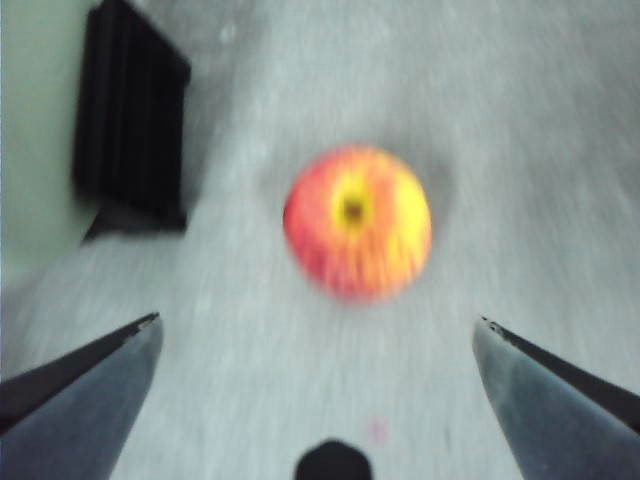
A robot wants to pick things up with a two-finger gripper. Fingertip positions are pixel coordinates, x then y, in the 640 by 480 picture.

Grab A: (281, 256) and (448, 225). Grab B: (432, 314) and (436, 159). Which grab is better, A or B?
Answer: A

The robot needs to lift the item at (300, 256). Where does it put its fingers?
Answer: [[295, 286], [429, 172]]

